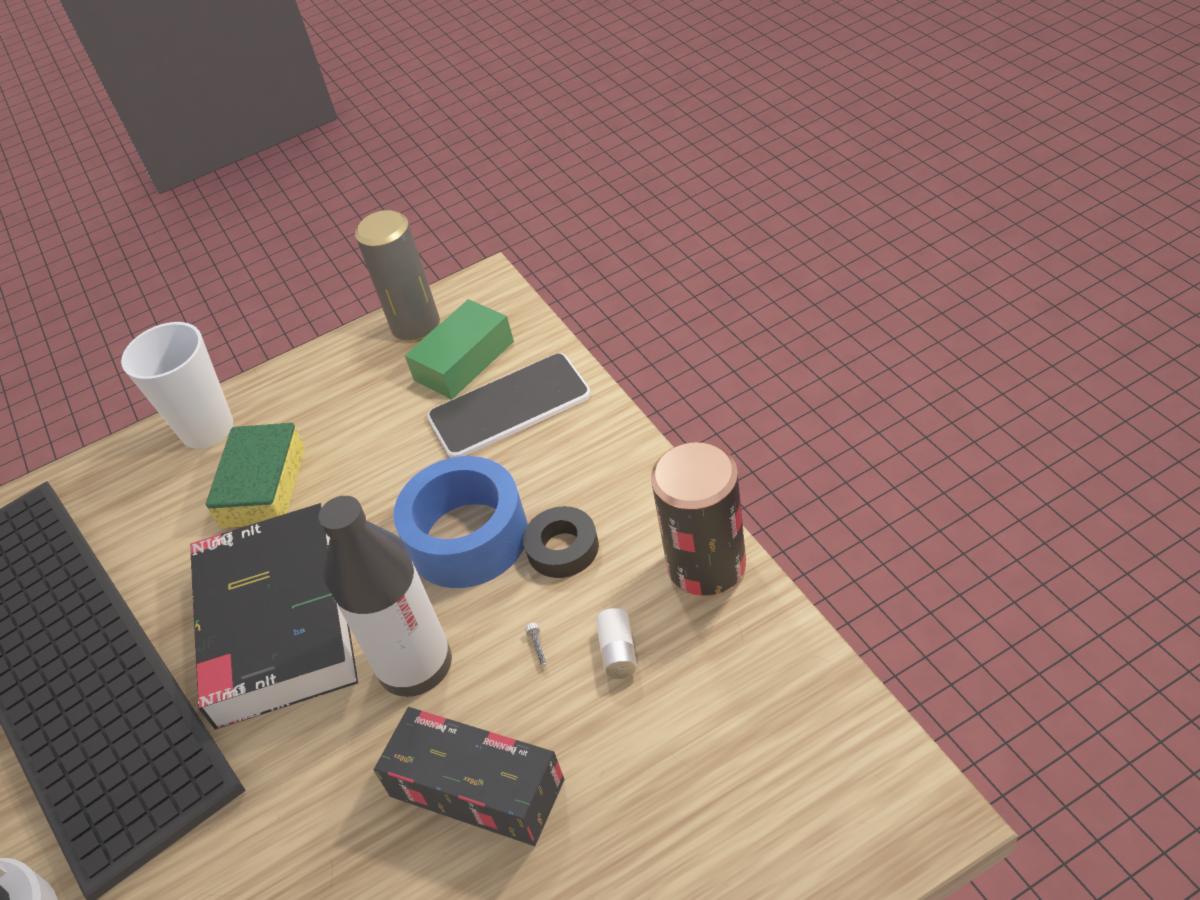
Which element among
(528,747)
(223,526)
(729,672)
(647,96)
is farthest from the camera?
(647,96)

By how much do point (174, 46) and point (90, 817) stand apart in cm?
206.0

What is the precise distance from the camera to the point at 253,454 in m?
1.110

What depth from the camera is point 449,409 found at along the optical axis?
1.151 metres

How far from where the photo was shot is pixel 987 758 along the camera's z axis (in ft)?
5.015

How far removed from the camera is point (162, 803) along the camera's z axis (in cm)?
89.9

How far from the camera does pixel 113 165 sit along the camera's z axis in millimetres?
2839

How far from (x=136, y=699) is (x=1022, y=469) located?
4.436ft

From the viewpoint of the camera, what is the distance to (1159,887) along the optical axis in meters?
1.392

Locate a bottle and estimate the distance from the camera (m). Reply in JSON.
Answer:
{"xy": [383, 600], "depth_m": 0.857}

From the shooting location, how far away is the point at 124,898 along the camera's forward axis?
2.857 ft

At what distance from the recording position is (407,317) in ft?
3.969

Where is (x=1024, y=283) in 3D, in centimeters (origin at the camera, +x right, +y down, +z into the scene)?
(75.1, -29.4, 210.3)

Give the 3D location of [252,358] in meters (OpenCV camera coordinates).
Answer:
(-0.667, -0.176, 2.283)

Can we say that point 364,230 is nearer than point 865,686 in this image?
No

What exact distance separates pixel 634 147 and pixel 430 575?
1.741 meters

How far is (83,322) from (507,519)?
5.831 feet

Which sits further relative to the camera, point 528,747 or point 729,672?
point 729,672
